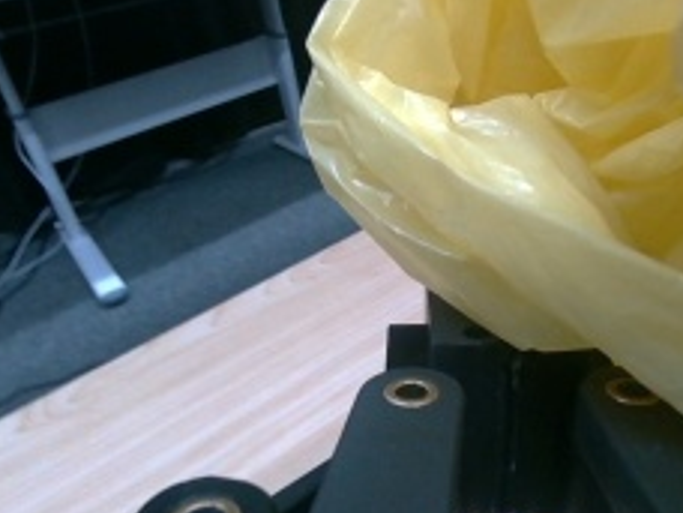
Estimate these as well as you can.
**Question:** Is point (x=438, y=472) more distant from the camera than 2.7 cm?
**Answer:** Yes.

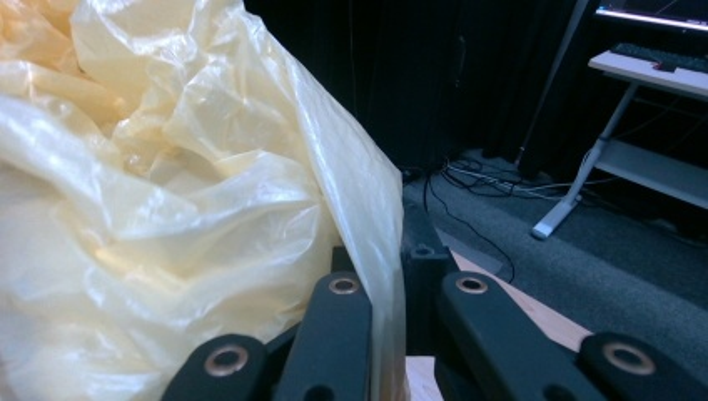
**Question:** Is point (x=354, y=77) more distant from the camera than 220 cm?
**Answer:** No.

